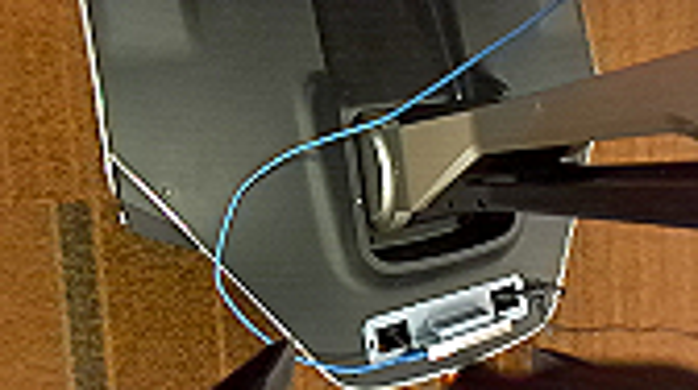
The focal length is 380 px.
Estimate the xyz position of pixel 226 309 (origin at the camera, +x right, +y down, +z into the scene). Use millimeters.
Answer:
(-231, 216, 713)

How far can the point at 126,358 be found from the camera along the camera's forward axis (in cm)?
66.8

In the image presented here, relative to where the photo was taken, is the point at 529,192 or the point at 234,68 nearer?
the point at 529,192

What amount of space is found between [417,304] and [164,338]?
0.499 m

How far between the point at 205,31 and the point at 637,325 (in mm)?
1574

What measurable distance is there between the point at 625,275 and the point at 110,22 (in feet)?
5.090

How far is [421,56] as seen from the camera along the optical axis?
50.2cm

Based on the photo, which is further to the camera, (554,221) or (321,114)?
(554,221)

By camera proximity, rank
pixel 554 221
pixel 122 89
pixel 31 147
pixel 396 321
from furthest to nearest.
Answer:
pixel 31 147 > pixel 554 221 > pixel 396 321 > pixel 122 89

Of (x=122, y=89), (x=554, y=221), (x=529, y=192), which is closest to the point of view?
(x=529, y=192)

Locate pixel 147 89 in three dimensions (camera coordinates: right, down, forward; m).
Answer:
(-0.203, -0.107, 0.381)

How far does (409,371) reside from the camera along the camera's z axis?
17.55 inches

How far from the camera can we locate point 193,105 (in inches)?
15.55

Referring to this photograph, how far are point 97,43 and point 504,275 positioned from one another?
0.535 m

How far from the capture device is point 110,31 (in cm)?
37.0

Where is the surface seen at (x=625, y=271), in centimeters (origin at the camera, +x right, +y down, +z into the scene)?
(94.2, 26.2, 128.1)

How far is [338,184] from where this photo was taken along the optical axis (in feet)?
1.392

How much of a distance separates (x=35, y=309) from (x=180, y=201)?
17.80 inches

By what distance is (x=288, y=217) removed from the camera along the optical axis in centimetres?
41.0

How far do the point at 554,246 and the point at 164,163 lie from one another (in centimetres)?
50.7

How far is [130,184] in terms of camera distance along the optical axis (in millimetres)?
373

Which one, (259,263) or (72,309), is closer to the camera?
(259,263)

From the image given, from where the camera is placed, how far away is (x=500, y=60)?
505 mm
